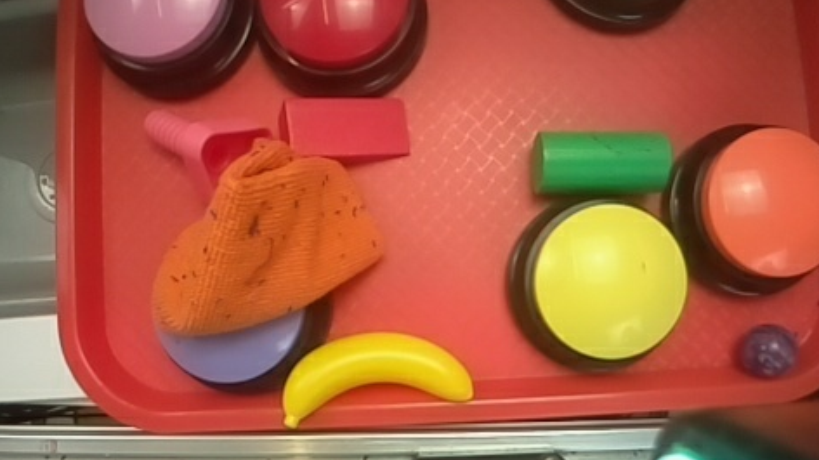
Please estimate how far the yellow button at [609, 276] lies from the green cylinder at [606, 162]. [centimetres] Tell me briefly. About 5.4 centimetres.
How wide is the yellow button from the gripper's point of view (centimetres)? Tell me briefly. About 7.2 centimetres.
